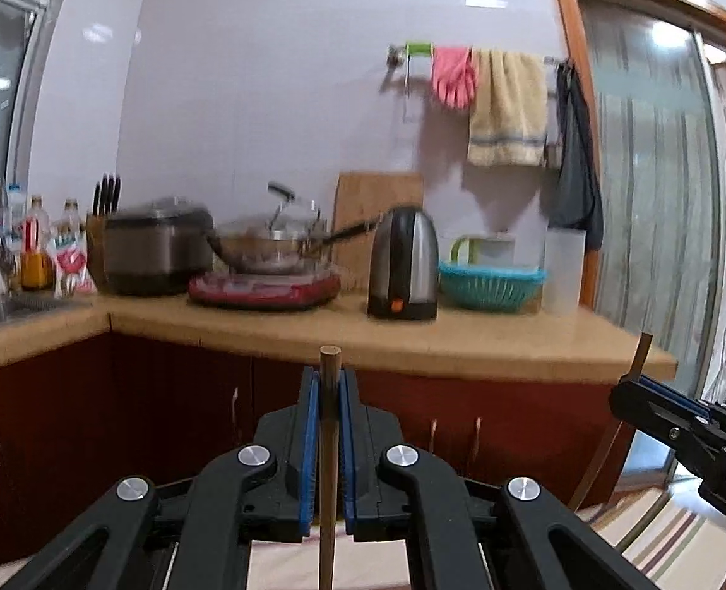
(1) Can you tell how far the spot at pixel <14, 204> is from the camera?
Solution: From the lens, the spot at pixel <14, 204> is about 0.781 m away.
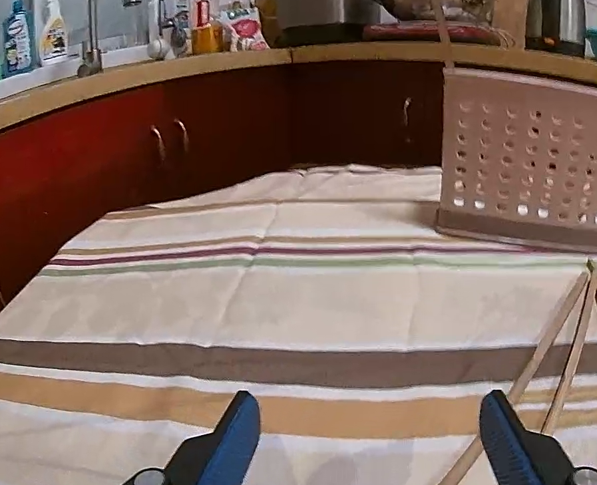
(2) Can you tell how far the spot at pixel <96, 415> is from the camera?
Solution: From the lens, the spot at pixel <96, 415> is about 0.198 m away.
